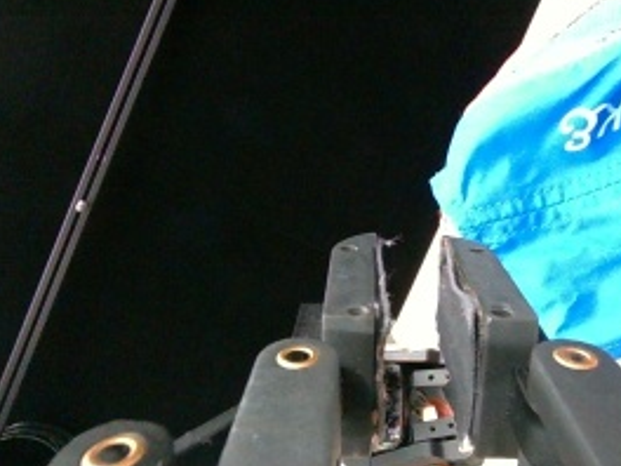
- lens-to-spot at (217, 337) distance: 1.29m
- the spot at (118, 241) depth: 1.18m
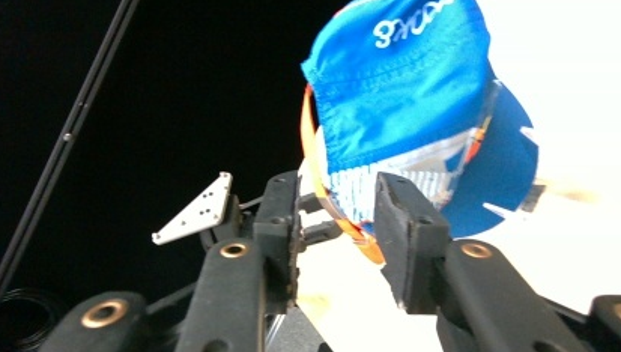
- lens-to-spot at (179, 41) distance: 1.07m
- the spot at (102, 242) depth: 1.13m
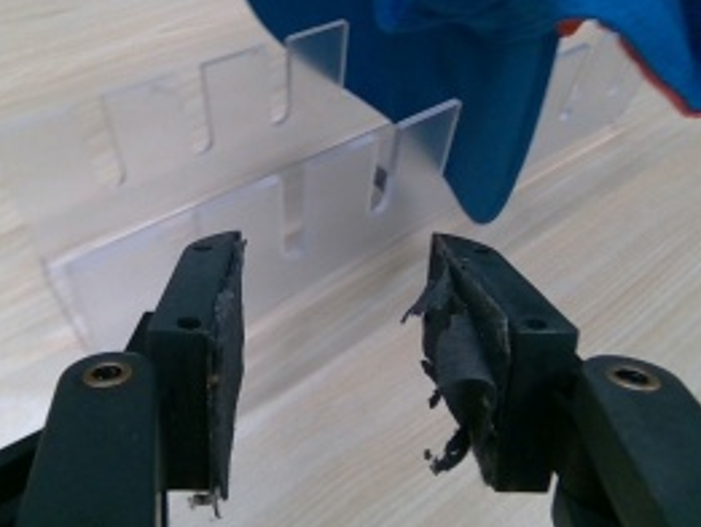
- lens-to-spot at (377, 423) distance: 0.20m
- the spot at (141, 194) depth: 0.23m
